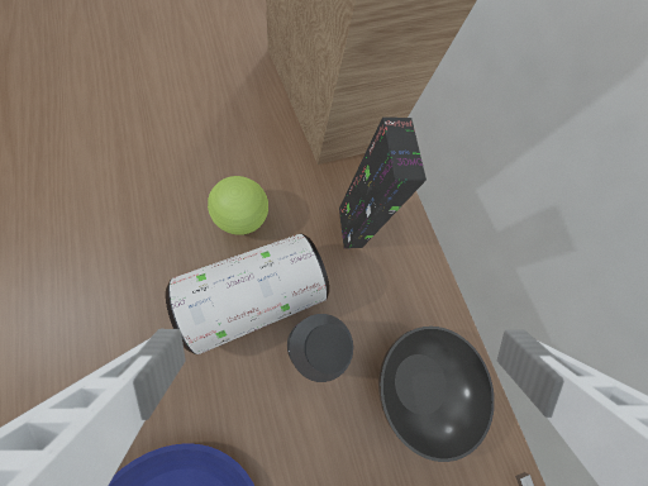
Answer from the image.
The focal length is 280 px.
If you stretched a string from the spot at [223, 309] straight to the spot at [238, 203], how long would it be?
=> approximately 9.3cm
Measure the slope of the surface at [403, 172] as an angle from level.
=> approximately 3 deg
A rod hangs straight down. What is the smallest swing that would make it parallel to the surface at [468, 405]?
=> approximately 41 deg
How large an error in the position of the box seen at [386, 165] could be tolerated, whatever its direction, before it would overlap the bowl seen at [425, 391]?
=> approximately 9.4cm
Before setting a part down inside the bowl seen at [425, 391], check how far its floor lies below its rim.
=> approximately 3.2cm
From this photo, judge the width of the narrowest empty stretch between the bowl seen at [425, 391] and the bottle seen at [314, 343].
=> approximately 3.7cm
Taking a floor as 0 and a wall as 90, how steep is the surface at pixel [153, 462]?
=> approximately 33 deg
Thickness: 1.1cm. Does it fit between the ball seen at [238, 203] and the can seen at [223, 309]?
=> yes
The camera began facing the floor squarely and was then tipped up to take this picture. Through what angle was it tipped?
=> approximately 21 deg
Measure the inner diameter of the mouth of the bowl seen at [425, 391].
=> approximately 10.1cm
